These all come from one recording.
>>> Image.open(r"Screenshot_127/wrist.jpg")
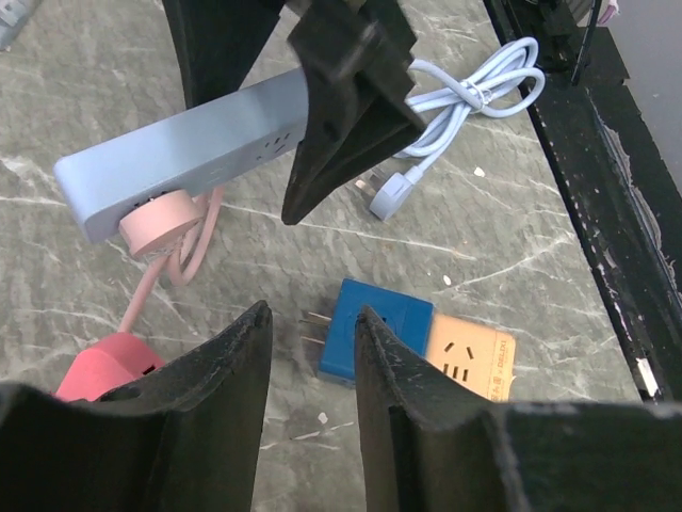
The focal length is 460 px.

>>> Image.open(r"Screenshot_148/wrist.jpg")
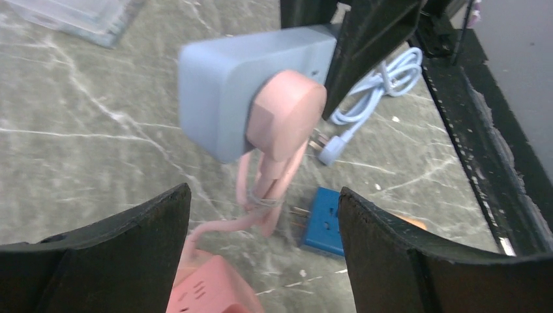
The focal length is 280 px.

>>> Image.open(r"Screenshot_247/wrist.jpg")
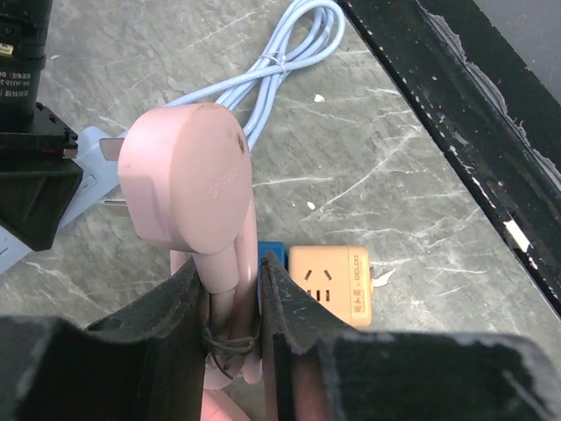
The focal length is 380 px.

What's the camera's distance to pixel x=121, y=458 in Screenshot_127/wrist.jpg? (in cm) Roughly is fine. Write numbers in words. five centimetres
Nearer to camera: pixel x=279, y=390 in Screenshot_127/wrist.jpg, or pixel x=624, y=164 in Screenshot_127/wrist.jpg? pixel x=279, y=390 in Screenshot_127/wrist.jpg
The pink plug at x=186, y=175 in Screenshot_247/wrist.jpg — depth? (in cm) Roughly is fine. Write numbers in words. eight centimetres
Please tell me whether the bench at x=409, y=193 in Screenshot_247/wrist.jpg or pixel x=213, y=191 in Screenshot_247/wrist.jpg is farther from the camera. the bench at x=409, y=193 in Screenshot_247/wrist.jpg
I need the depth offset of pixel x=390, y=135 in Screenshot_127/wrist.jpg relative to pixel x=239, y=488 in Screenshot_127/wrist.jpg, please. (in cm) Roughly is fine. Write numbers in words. ten centimetres
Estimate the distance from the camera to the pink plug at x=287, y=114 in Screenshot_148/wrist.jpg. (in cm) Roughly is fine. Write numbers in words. ten centimetres
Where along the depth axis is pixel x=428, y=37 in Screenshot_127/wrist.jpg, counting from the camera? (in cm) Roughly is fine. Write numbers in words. forty-four centimetres
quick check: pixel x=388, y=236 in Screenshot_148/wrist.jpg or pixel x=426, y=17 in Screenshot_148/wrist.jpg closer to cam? pixel x=388, y=236 in Screenshot_148/wrist.jpg
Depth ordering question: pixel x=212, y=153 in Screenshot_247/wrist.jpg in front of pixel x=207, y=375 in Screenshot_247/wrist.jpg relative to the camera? yes
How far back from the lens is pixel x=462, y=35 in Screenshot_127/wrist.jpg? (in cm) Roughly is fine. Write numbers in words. forty-five centimetres
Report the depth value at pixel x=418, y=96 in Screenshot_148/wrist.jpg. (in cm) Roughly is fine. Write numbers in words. forty-two centimetres
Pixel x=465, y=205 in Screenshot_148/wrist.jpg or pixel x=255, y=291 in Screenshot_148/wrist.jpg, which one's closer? pixel x=255, y=291 in Screenshot_148/wrist.jpg
